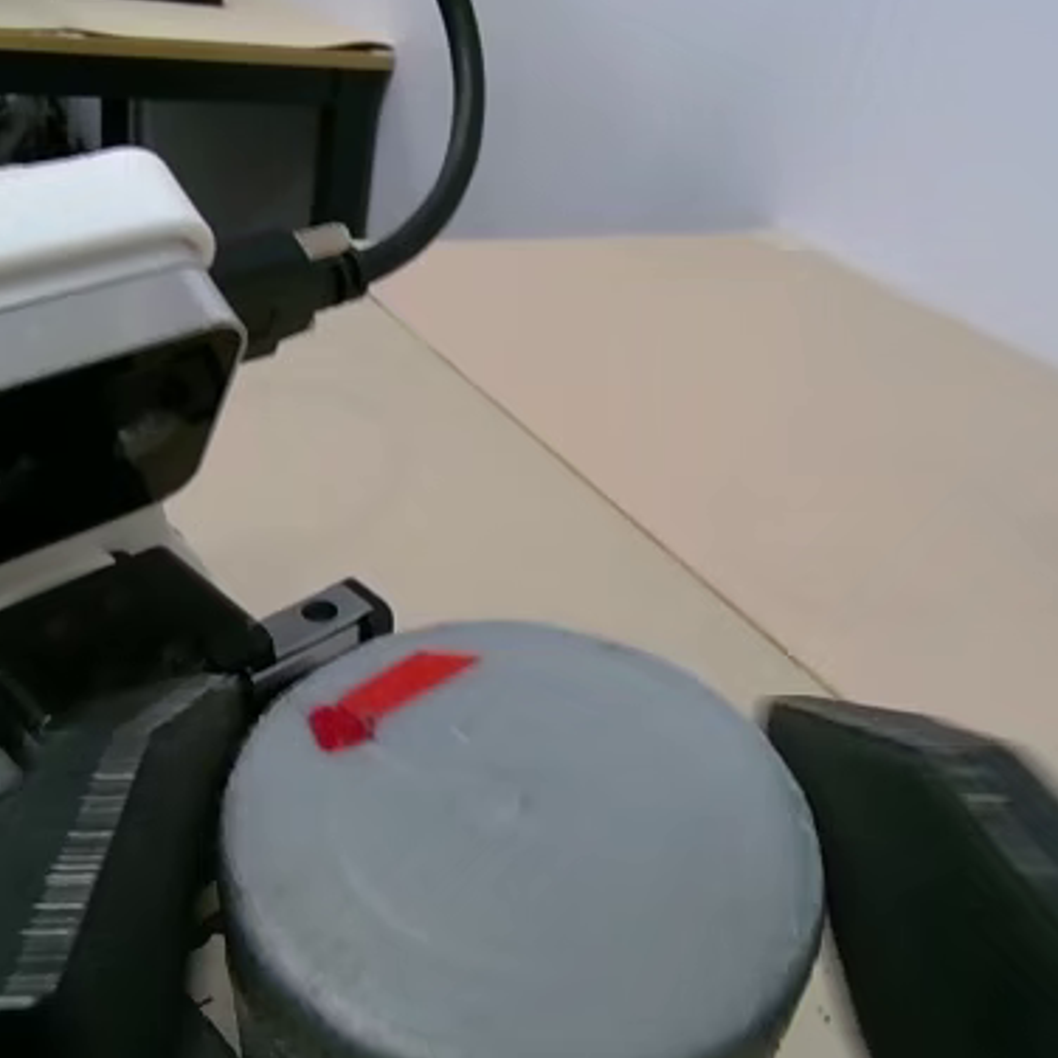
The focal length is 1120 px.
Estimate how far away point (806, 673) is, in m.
0.383
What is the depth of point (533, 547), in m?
0.435
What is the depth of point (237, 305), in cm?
16.1
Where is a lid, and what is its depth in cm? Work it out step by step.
Location: (521, 879)
Endpoints: (223, 891), (820, 891)
Apparent size = 820 - 223 = 597 px
Actual size ~ 4.5 cm
Depth = focal length * actual size / apparent size = 1120 * 4.5 / 597 = 8.4 cm
